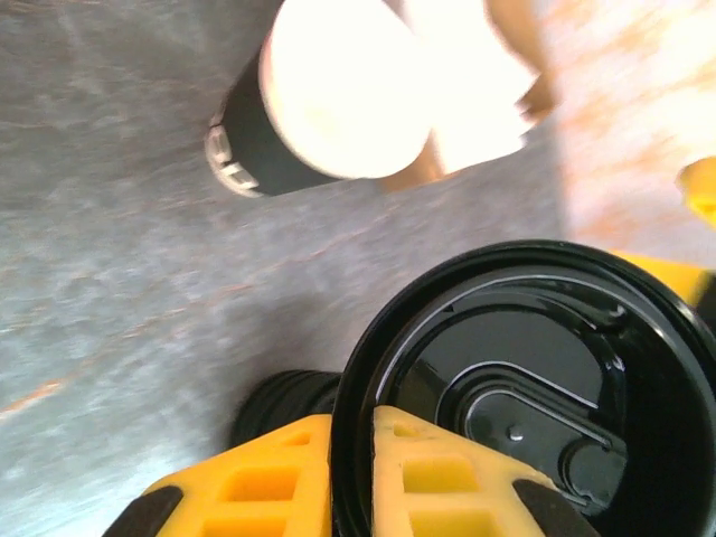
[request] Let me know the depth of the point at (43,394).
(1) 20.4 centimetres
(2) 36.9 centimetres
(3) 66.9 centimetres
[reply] 1
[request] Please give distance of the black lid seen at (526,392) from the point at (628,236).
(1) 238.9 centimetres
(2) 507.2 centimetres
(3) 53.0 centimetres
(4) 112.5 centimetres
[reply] 3
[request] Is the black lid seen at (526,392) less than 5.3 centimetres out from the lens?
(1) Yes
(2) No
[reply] 2
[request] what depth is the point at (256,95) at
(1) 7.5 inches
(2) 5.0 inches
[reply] 1
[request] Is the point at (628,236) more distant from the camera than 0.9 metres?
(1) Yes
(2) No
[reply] 2
